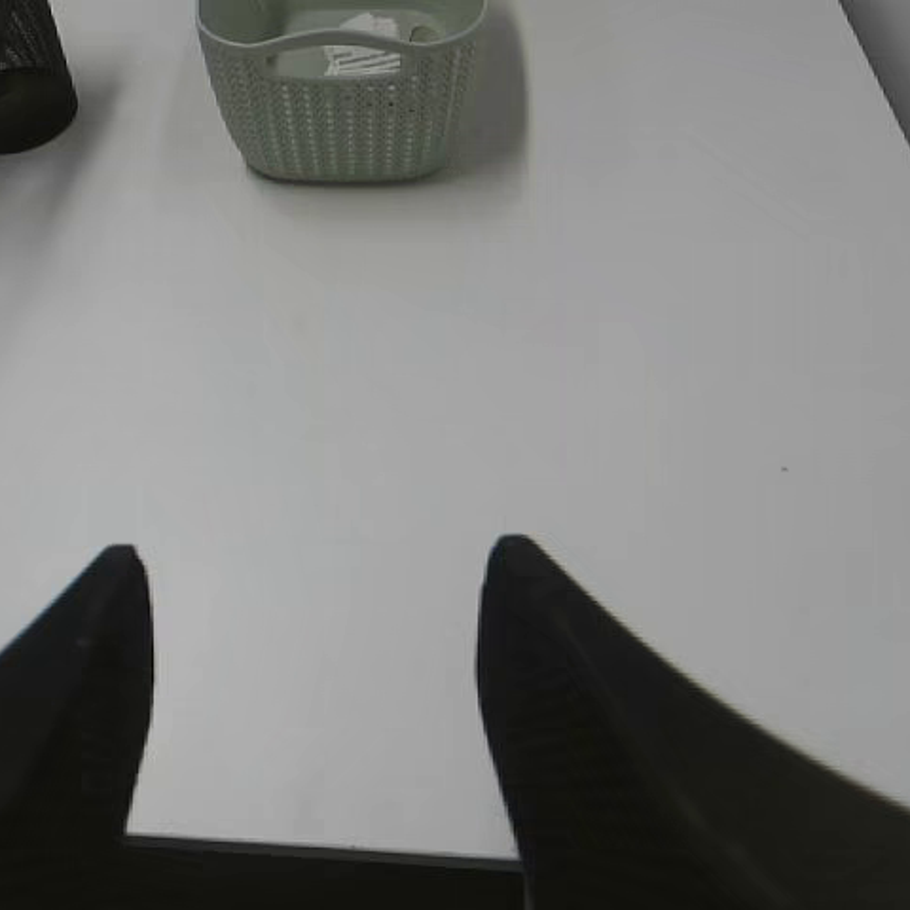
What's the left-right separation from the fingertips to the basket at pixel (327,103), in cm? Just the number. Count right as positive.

+1.1

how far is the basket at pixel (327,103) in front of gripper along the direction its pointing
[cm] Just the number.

39.3

